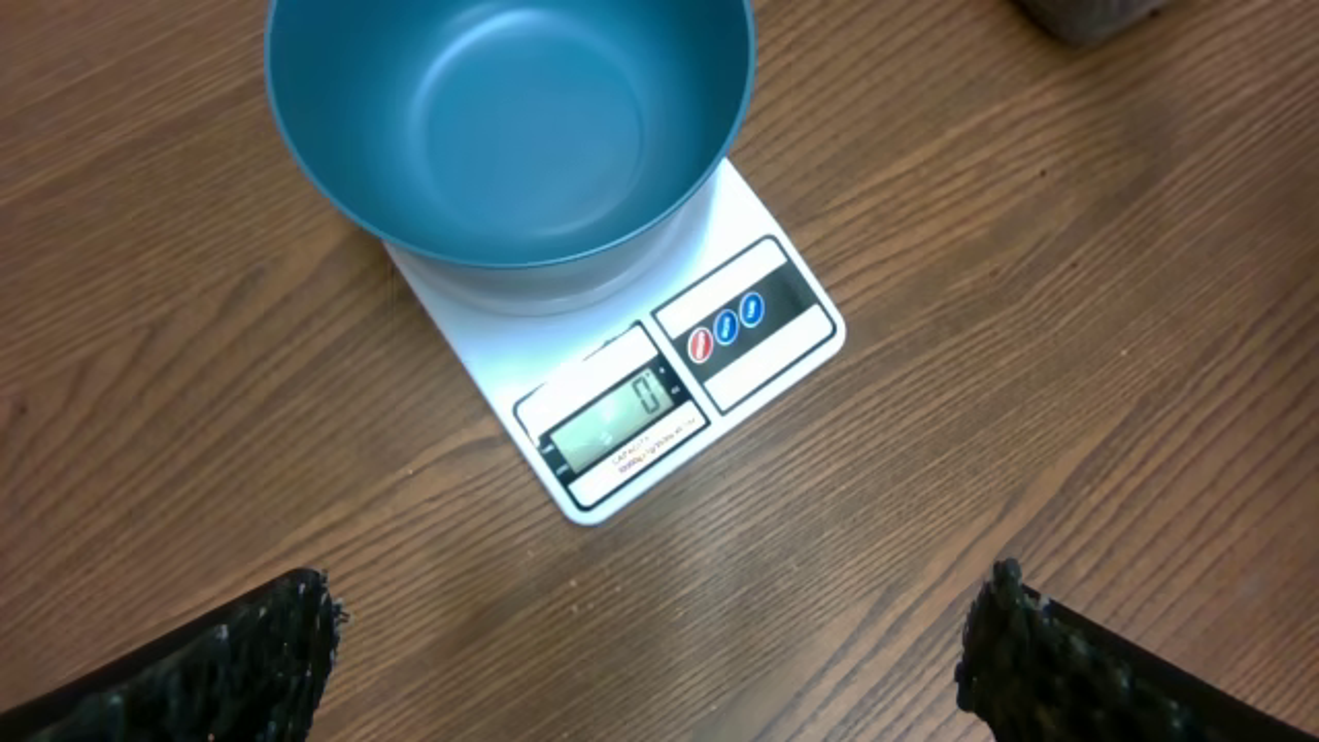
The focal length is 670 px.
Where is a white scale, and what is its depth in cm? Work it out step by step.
Pixel: (621, 380)
Opposite edges: (482, 392), (759, 202)
Span in the image = √((759 - 482)² + (392 - 202)²) = 336 px
Real span ≈ 15.1 cm
Depth = focal length · real span / span in the image = 670 · 15.1 / 336 = 30.1 cm
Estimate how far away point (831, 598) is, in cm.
29.9
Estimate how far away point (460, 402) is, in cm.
30.7
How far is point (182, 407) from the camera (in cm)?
30.1
